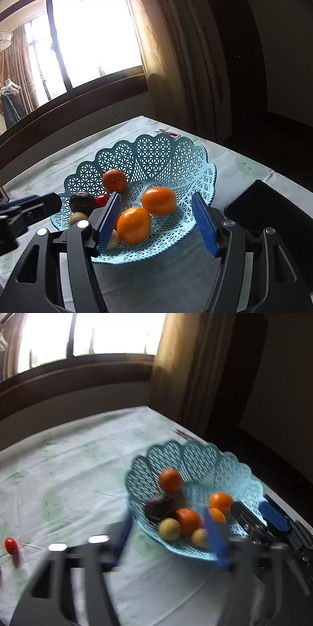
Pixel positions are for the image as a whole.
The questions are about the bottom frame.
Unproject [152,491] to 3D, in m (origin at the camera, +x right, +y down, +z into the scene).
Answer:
(-0.007, 0.034, 0.224)

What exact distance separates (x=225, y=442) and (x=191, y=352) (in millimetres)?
1504

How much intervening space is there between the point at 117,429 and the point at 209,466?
25.9 cm

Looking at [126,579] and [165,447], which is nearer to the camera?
[126,579]

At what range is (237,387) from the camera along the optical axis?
1386mm

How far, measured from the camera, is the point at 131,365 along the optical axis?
24.63 inches

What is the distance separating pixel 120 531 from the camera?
84 millimetres

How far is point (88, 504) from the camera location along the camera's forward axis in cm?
21.2

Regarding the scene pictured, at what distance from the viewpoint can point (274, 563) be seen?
1.95 inches

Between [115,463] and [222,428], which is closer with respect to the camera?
[115,463]

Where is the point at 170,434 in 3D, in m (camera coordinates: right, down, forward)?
(0.036, -0.096, 0.396)

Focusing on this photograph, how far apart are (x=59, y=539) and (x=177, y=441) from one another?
0.26m

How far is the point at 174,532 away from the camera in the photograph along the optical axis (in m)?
0.15

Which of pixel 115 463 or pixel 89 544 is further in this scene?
pixel 115 463

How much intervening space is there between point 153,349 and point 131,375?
0.31 metres

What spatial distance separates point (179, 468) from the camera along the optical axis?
269mm

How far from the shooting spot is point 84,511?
203 mm

